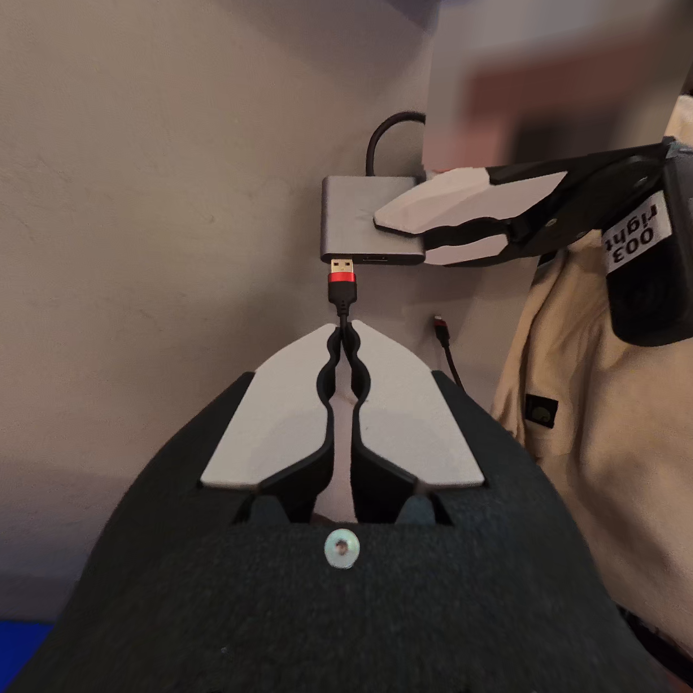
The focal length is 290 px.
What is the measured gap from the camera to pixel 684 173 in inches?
6.06

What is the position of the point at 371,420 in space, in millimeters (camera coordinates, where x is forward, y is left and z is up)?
(78, -7, -20)

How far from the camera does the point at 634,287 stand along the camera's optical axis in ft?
0.53

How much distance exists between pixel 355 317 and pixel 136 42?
23.1 centimetres

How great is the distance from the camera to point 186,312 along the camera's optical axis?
19.8cm

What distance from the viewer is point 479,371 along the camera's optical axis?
255mm

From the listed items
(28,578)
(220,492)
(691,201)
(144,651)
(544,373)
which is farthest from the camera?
(544,373)

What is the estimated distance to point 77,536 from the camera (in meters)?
0.18

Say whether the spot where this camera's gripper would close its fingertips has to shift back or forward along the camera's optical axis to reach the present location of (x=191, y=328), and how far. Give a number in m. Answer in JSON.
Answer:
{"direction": "forward", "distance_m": 0.056}

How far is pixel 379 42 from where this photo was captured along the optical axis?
0.762ft

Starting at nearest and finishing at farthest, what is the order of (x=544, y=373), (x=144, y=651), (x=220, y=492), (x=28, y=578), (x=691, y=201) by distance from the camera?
(x=144, y=651), (x=220, y=492), (x=691, y=201), (x=28, y=578), (x=544, y=373)

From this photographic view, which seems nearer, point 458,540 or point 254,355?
point 458,540

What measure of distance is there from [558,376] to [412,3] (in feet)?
1.31

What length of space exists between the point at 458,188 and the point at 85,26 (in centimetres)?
25.6

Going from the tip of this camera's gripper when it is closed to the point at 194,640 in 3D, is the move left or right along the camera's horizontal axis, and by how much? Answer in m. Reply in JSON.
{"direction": "left", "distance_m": 0.019}

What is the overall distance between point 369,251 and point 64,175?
19.7 centimetres

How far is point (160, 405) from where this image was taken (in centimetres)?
19.4

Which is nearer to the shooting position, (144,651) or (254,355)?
(144,651)

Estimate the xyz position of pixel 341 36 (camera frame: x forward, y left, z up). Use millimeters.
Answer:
(225, 4, 240)

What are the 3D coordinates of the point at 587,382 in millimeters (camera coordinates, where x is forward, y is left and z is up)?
(339, -281, -42)

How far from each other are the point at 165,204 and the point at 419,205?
0.549 ft

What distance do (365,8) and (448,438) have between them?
12.95 inches

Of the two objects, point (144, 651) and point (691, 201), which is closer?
point (144, 651)

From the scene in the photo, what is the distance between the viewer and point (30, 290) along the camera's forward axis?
177 mm

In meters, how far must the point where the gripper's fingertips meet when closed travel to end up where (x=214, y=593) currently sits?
0.11

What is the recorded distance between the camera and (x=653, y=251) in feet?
0.51

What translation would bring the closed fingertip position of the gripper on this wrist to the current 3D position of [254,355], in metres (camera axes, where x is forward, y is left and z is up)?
(0.066, 0.065, -0.016)
